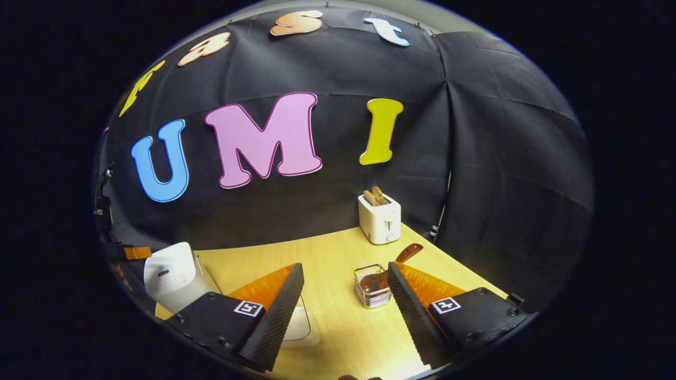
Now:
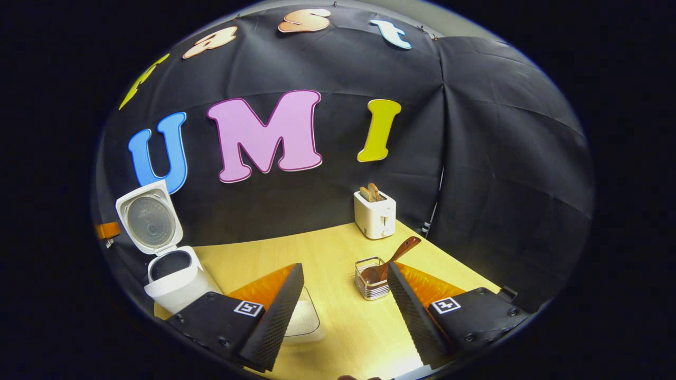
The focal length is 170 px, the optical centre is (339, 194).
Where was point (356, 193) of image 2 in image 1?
[360, 197]
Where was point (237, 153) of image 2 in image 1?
[236, 158]
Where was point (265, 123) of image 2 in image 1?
[262, 128]
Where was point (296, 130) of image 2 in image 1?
[293, 133]
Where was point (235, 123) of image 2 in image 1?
[232, 128]
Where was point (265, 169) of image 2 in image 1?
[264, 174]
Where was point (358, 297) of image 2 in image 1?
[357, 305]
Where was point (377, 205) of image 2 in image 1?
[381, 209]
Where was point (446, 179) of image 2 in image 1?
[454, 180]
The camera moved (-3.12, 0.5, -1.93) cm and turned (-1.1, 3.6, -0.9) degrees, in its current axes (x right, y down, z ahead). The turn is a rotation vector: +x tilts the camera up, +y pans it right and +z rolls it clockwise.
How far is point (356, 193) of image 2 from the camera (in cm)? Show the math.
Match in image 1: (360, 197)
Lens distortion: small
Without the rotation = (360, 197) rotated by (1.1, -3.6, 0.9) degrees = (349, 194)
Shift in x = 349 − 356 = -7 px, too small to triangulate
Depth by eye ≈ 73.7 cm
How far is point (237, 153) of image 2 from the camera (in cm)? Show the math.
Match in image 1: (236, 158)
Lens distortion: too large to triangulate
Depth by eye ≈ 44.3 cm
